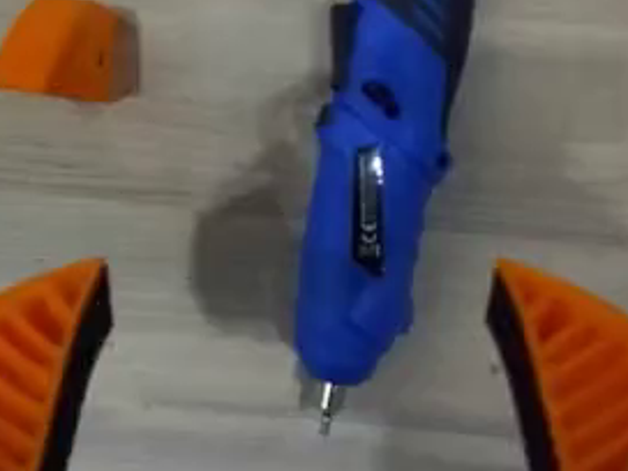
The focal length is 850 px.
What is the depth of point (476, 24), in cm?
35.9
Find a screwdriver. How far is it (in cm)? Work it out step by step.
Location: (386, 125)
Endpoints: (316, 141), (449, 160)
Span in pixels = sqrt((449 - 316)^2 + (160 - 141)^2) = 134 px
Real span: about 5.4 cm
Distance from the camera = focal length * real span / span in pixels = 850 * 5.4 / 134 = 34.3 cm
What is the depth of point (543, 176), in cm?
36.5
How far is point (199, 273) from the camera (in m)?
0.375
